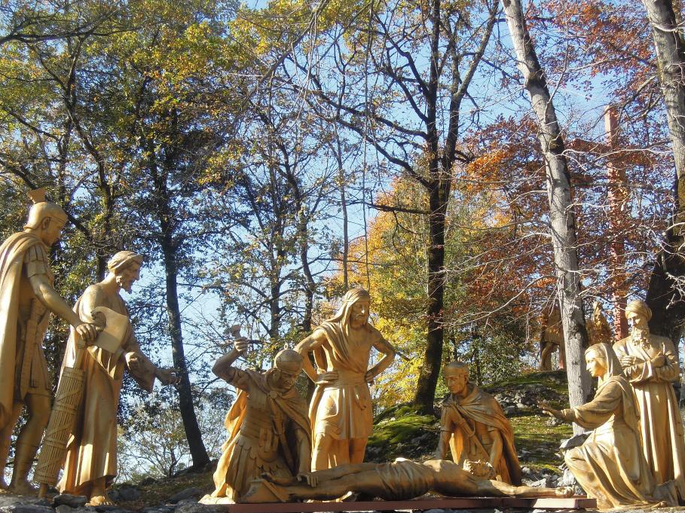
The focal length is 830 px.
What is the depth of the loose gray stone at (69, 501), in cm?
582.4
